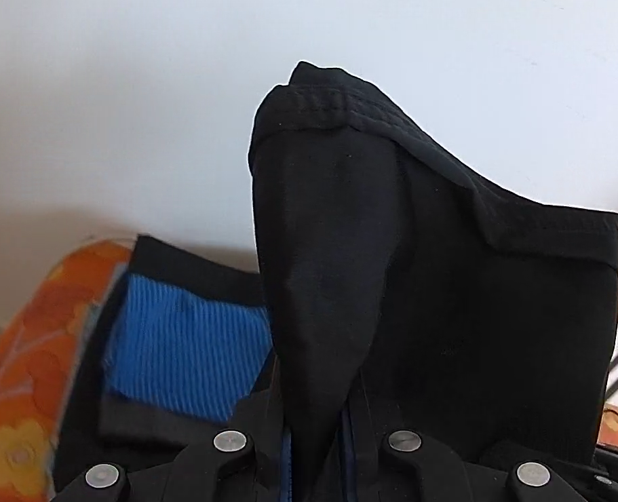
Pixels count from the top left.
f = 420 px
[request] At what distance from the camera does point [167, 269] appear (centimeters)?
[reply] ~32.1 cm
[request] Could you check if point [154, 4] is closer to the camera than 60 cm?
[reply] Yes
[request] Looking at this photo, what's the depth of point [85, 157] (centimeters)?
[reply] ~36.1 cm
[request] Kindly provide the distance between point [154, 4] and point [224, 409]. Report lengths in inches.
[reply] ~11.9 in
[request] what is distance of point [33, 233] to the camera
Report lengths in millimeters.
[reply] ~430 mm
